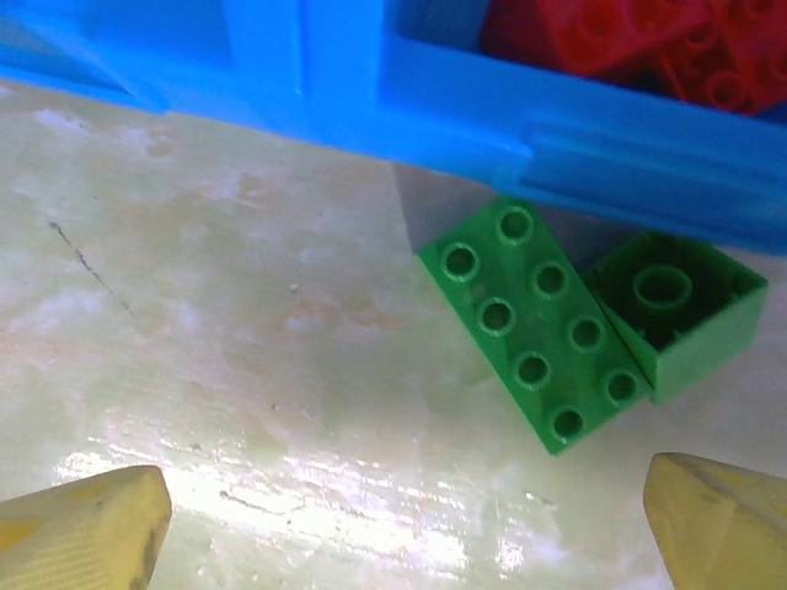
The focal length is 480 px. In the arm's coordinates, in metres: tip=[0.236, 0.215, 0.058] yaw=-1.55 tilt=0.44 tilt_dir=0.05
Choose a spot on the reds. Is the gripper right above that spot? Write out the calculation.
Reds: at (615, 37)
Where the gripper would land: (407, 421)
Gap right in the image ≈ 0.046 m
Gap up in the image ≈ 0.089 m
Image right, in the arm's axes = (cos(yaw), sin(yaw)) = (cos(-1.55), sin(-1.55)) = (0.021, -1.000)
Image up, in the arm's axes = (-sin(yaw), cos(yaw)) = (1.000, 0.021)
Move = gap right × image right + gap up × image up = 0.046 × (0.021, -1.000) + 0.089 × (1.000, 0.021) = (0.090, -0.044) m
Target = tip + move = (0.236, 0.215) + (0.090, -0.044) = (0.326, 0.171) m
Distance to move = √(0.090² + (-0.044)²) = 0.100 m
Lined up (within 0.02 m)? 0.100 ≥ 0.02, so no
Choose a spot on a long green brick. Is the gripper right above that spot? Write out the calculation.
Long green brick: at (535, 326)
Where the gripper would land: (407, 421)
Gap right in the image ≈ 0.033 m
Gap up in the image ≈ 0.028 m
Image right, in the arm's axes = (cos(yaw), sin(yaw)) = (cos(-1.55), sin(-1.55)) = (0.021, -1.000)
Image up, in the arm's axes = (-sin(yaw), cos(yaw)) = (1.000, 0.021)
Move = gap right × image right + gap up × image up = 0.033 × (0.021, -1.000) + 0.028 × (1.000, 0.021) = (0.029, -0.032) m
Target = tip + move = (0.236, 0.215) + (0.029, -0.032) = (0.265, 0.183) m
Distance to move = √(0.029² + (-0.032)²) = 0.043 m
Lined up (within 0.02 m)? 0.043 ≥ 0.02, so no
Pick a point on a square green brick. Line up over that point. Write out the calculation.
Square green brick: at (676, 314)
Where the gripper would land: (407, 421)
Gap right in the image ≈ 0.068 m
Gap up in the image ≈ 0.031 m
Image right, in the arm's axes = (cos(yaw), sin(yaw)) = (cos(-1.55), sin(-1.55)) = (0.021, -1.000)
Image up, in the arm's axes = (-sin(yaw), cos(yaw)) = (1.000, 0.021)
Move = gap right × image right + gap up × image up = 0.068 × (0.021, -1.000) + 0.031 × (1.000, 0.021) = (0.032, -0.067) m
Target = tip + move = (0.236, 0.215) + (0.032, -0.067) = (0.268, 0.148) m
Distance to move = √(0.032² + (-0.067)²) = 0.074 m
Lined up before the move (within 0.02 m)? 0.074 ≥ 0.02, so no
